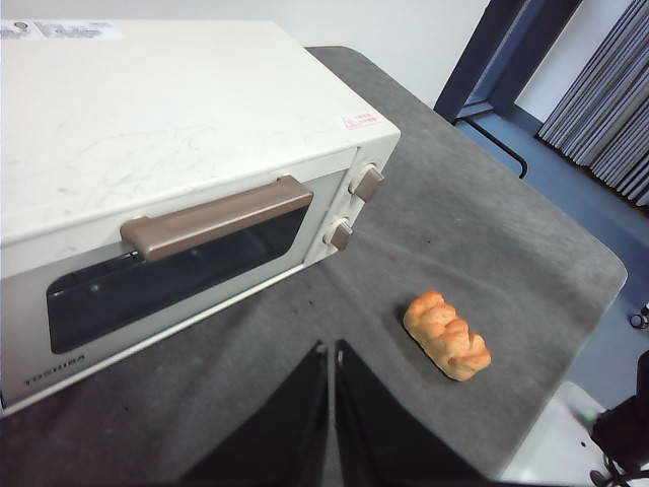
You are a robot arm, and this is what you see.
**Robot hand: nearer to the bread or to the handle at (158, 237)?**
handle

